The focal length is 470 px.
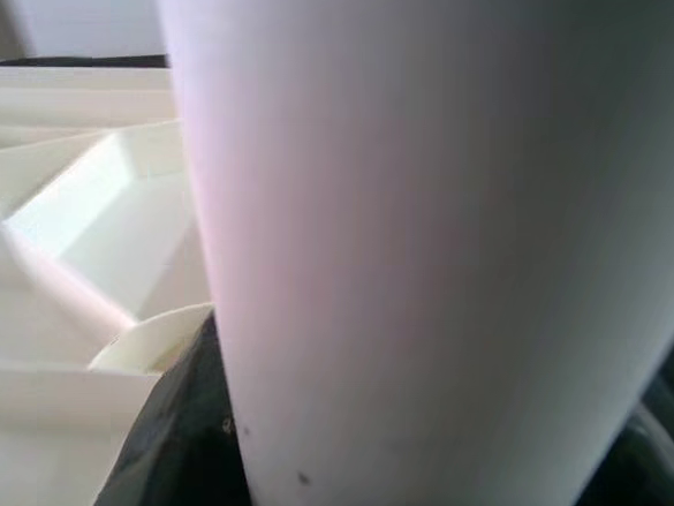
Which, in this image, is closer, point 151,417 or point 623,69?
point 623,69

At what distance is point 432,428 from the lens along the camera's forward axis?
0.06m

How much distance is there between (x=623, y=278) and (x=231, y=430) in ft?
0.17

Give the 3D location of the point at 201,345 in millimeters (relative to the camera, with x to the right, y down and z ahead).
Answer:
(-20, 13, 68)

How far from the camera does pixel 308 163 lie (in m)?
0.04

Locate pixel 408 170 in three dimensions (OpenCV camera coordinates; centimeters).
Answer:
(0.7, -0.8, 4.2)

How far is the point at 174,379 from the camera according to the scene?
66mm

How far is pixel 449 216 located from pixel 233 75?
25 mm

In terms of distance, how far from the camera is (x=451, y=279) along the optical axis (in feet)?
0.16

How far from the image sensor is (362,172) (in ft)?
0.14

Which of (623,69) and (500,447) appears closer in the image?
(623,69)

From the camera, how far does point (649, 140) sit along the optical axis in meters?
0.04

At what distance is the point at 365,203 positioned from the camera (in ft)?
0.14

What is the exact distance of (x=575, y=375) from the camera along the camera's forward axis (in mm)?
57

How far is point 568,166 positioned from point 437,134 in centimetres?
1.3

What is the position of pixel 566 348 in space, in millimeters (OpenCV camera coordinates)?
(26, 11, 54)

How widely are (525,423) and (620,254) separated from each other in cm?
2.4

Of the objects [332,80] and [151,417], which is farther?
[151,417]

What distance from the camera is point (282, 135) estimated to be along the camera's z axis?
44 millimetres

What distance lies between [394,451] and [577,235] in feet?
0.11
